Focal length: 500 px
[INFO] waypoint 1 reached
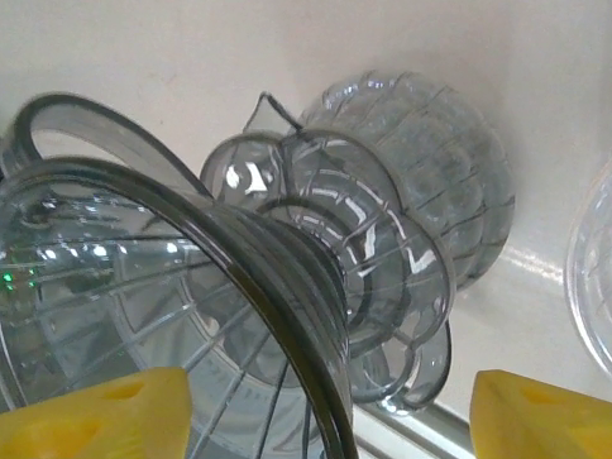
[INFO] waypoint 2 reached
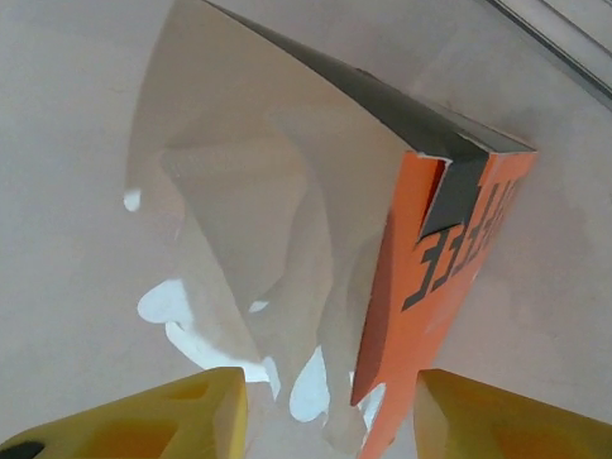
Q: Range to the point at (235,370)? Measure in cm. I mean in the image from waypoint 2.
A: about 8.9 cm
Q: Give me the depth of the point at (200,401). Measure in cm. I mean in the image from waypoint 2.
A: about 7.7 cm
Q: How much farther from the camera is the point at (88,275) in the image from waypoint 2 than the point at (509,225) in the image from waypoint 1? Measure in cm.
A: 6.6 cm
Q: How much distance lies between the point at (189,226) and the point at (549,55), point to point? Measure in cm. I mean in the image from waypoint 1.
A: about 17.3 cm
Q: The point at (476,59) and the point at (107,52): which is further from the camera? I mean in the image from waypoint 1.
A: the point at (107,52)
